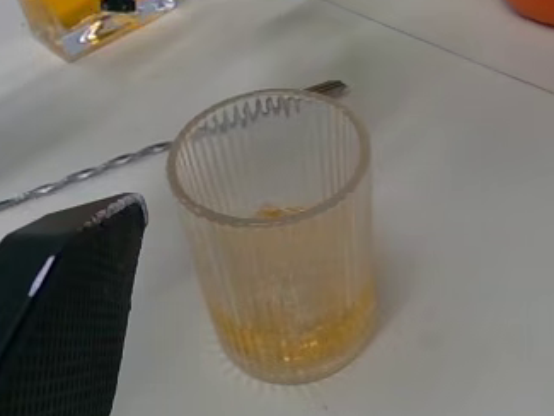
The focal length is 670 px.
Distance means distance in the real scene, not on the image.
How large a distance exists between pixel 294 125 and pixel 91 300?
172mm

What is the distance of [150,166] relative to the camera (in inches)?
14.24

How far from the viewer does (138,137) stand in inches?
15.01

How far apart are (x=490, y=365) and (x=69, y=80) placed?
0.308 metres

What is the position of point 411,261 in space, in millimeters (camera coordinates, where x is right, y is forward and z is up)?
(61, 301, -24)

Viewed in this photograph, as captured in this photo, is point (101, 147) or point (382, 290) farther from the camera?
point (101, 147)

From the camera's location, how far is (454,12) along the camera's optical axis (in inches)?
17.42

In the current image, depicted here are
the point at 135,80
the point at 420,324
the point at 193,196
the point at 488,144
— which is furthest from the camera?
the point at 135,80

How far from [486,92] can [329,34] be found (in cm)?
11.5

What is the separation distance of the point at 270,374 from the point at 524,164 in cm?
17.2

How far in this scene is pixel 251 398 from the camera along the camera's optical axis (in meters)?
0.266

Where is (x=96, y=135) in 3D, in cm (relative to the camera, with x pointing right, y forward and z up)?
(-10.4, 38.6, 4.2)

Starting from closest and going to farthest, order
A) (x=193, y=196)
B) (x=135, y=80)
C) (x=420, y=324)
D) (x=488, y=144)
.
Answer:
(x=193, y=196)
(x=420, y=324)
(x=488, y=144)
(x=135, y=80)

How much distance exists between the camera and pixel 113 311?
0.089 meters

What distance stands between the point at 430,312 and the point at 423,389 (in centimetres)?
3.5

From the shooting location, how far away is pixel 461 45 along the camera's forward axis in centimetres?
41.5

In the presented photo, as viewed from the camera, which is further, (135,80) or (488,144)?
(135,80)

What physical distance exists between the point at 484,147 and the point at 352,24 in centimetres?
14.5

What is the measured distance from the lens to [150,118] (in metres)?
0.392

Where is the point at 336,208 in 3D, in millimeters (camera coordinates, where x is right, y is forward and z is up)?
(18, 205, 0)

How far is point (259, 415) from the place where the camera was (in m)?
0.260

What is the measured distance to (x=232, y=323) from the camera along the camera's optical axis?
0.806ft

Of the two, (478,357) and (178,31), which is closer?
(478,357)
